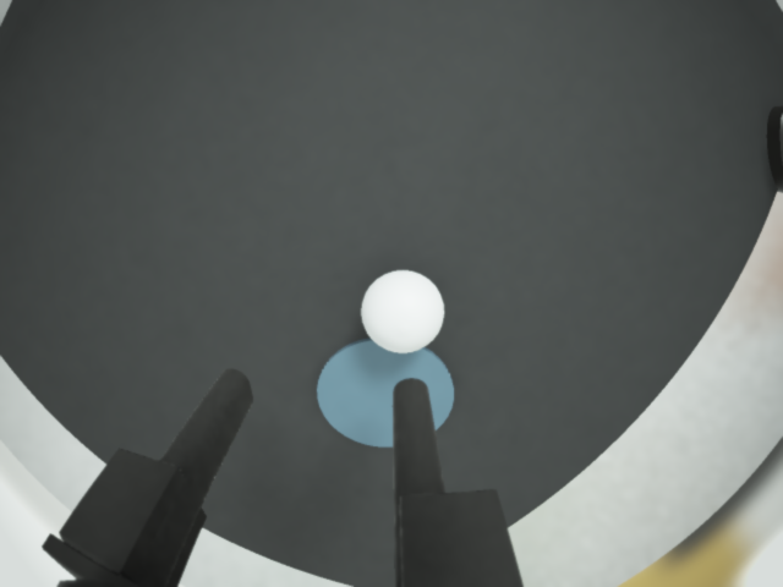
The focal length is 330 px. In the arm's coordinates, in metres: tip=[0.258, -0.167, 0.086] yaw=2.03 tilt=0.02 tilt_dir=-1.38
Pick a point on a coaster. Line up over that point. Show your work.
Coaster: pixel (370, 387)
Where the gripper would land: (345, 316)
Error right in the image ≈ 0.014 m
Error up in the image ≈ -0.048 m
Image right, in the arm's axes = (cos(yaw), sin(yaw)) = (cos(2.03), sin(2.03)) = (-0.443, 0.896)
Image up, in the arm's axes = (-sin(yaw), cos(yaw)) = (-0.896, -0.443)
Move = error right × image right + error up × image up = 0.014 × (-0.443, 0.896) + (-0.048) × (-0.896, -0.443) = (0.037, 0.034) m
Goal = tip + move = (0.258, -0.167) + (0.037, 0.034) = (0.295, -0.133) m
Distance to move = √(0.037² + 0.034²) = 0.050 m
Lined up to begin with (within 0.02 m)? 0.050 ≥ 0.02, so no
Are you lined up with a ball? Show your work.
Ball: pixel (403, 311)
Where the gripper would land: (345, 316)
Error right in the image ≈ 0.033 m
Error up in the image ≈ 0.022 m
Image right, in the arm's axes = (cos(yaw), sin(yaw)) = (cos(2.03), sin(2.03)) = (-0.443, 0.896)
Image up, in the arm's axes = (-sin(yaw), cos(yaw)) = (-0.896, -0.443)
Move = error right × image right + error up × image up = 0.033 × (-0.443, 0.896) + 0.022 × (-0.896, -0.443) = (-0.034, 0.020) m
Goal = tip + move = (0.258, -0.167) + (-0.034, 0.020) = (0.224, -0.147) m
Distance to move = √((-0.034)² + 0.020²) = 0.039 m
Lined up (within 0.02 m)? 0.039 ≥ 0.02, so no
